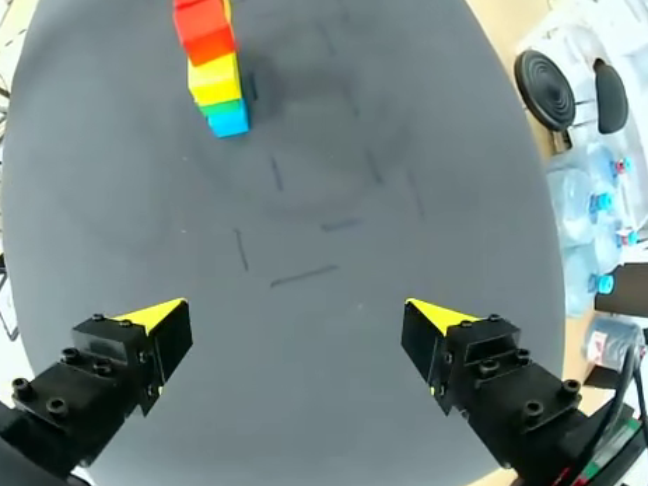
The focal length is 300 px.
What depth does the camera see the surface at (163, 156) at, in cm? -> 23.5 cm.
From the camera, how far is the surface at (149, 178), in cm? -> I'd say 23.5 cm.
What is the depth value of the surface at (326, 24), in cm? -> About 24.5 cm.
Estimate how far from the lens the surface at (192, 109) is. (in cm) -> 23.7 cm or so.
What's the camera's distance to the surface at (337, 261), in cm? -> Roughly 25.1 cm.
